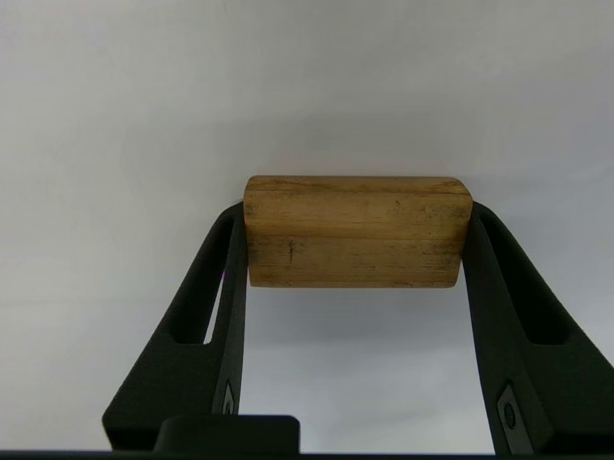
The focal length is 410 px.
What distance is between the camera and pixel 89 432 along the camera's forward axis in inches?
7.23

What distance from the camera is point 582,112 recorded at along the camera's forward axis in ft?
0.43

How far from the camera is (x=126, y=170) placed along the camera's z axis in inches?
5.19

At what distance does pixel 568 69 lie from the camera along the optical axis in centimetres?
12.4

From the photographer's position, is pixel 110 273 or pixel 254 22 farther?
pixel 110 273

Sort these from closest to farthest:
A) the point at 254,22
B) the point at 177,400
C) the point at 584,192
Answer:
the point at 177,400 → the point at 254,22 → the point at 584,192

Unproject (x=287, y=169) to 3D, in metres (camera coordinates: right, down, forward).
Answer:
(-0.006, -0.019, 0.133)

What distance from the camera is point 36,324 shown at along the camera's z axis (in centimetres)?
15.4

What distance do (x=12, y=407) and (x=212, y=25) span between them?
6.79 inches

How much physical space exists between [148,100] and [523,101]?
115 mm

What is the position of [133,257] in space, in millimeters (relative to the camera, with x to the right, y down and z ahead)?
(-61, 10, 145)

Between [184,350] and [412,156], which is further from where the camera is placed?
[412,156]

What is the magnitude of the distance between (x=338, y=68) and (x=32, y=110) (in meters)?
0.09

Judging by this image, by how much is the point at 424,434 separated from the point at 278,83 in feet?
0.54

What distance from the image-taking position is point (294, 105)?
4.95 inches

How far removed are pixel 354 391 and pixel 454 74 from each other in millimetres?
127

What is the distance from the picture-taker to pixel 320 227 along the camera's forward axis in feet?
0.42

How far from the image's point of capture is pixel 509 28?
0.388ft

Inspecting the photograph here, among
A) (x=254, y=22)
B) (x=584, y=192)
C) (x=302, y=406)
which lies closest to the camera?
(x=254, y=22)

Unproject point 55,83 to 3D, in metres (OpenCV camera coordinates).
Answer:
(-0.072, -0.042, 0.119)

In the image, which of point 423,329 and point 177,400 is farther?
point 423,329

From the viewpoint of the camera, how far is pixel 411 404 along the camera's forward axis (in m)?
0.18

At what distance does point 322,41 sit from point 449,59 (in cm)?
3.8
